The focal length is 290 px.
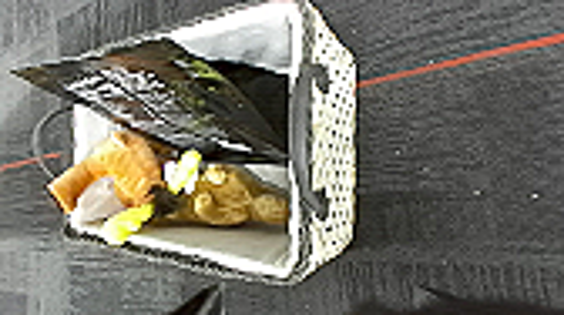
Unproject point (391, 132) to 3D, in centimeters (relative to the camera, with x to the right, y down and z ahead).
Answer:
(16.0, -3.8, 40.0)

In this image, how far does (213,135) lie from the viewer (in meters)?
0.396

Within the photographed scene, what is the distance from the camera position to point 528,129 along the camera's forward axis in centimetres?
33.2

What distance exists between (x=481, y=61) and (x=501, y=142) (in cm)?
10.1

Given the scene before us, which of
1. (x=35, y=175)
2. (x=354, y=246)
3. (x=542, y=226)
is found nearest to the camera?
(x=542, y=226)

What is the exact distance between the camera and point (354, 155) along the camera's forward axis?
413 mm

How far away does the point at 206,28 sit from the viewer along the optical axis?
34.2 cm

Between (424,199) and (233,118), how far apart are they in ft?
0.864

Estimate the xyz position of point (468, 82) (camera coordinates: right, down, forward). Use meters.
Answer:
(0.241, -0.097, 0.361)

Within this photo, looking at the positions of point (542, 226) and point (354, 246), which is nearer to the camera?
point (542, 226)

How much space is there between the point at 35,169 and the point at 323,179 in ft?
2.917

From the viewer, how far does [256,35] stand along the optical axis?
0.342 m

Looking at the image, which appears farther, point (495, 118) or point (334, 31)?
point (334, 31)

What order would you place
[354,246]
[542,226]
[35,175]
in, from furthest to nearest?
1. [35,175]
2. [354,246]
3. [542,226]

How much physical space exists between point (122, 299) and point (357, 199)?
1.817ft

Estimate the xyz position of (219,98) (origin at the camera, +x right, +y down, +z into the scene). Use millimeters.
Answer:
(-53, -60, 286)

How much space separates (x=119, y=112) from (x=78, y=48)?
20.94 inches

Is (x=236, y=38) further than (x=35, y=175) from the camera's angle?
No

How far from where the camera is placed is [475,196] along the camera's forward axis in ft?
1.156

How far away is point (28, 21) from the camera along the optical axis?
2.877 feet

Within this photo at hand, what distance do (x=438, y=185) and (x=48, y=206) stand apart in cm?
91.9

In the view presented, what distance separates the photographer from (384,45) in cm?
41.0

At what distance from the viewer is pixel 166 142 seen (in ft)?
1.500
